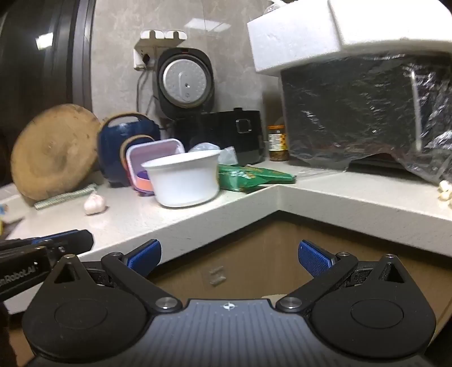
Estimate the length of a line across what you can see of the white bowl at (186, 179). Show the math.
Real size ≈ 11.1 cm
Edges: (152, 185), (217, 174)
Apparent size = √((217 − 152)² + (185 − 174)²) = 66 px
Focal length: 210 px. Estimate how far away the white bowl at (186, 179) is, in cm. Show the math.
Depth = focal length × real size / apparent size = 210 × 11.1 / 66 = 35.3 cm
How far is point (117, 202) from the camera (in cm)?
42.0
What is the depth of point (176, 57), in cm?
69.9
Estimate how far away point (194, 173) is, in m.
0.325
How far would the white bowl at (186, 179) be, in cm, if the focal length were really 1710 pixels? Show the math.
Depth = focal length × real size / apparent size = 1710 × 11.1 / 66 = 287.6 cm
